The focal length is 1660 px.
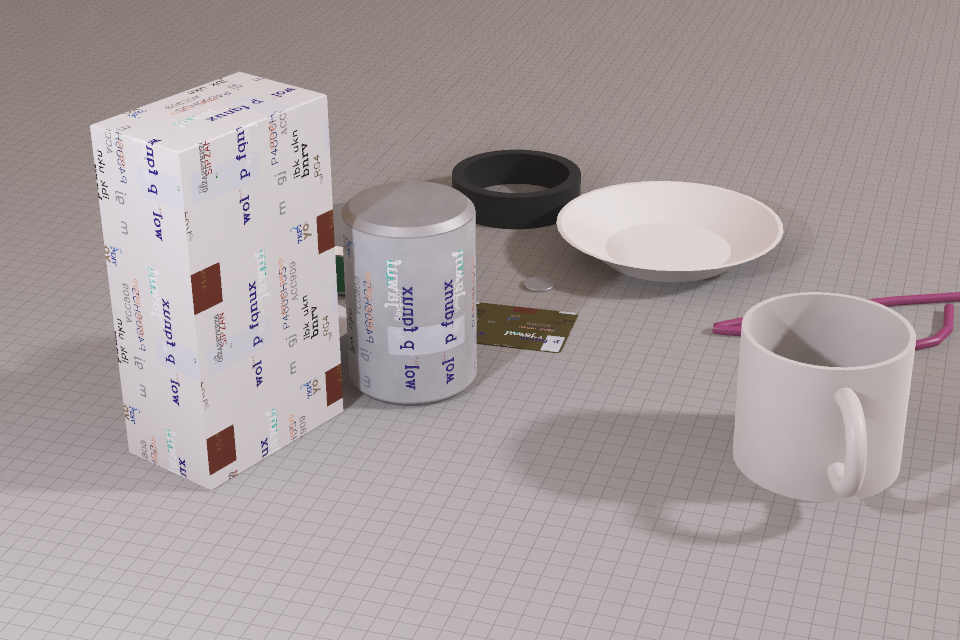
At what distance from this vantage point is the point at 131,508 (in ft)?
2.777

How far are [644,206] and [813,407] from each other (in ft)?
1.198

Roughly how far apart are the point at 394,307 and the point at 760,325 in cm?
19.7

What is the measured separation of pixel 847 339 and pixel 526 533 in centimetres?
21.1

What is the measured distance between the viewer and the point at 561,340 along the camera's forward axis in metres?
1.006

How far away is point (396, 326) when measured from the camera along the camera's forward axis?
0.911 meters

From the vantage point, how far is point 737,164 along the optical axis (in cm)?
126.5

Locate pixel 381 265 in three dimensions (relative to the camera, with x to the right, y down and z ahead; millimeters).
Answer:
(-53, -29, 897)

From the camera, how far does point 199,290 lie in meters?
0.812

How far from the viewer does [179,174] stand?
30.75 inches

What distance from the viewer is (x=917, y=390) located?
949mm

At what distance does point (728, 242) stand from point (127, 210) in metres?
0.461

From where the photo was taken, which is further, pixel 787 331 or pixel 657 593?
pixel 787 331

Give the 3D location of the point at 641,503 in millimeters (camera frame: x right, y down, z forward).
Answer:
(82, 94, 847)

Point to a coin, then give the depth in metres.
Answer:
(539, 284), 1.074 metres

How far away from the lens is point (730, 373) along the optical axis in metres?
0.969

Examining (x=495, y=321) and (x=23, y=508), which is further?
(x=495, y=321)

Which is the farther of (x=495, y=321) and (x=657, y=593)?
(x=495, y=321)
